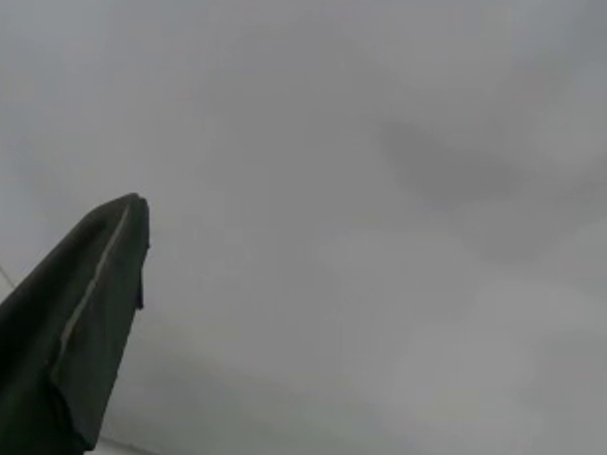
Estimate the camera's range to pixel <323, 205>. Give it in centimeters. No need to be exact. Approximately 29 centimeters.
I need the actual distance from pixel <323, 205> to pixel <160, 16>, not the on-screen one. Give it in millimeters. 101 millimeters or so.
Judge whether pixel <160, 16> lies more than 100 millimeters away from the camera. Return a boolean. true
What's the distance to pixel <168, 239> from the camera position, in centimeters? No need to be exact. Roughly 35 centimeters.
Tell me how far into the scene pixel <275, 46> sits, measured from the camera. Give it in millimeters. That's 235 millimeters.
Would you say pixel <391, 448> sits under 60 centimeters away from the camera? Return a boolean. true
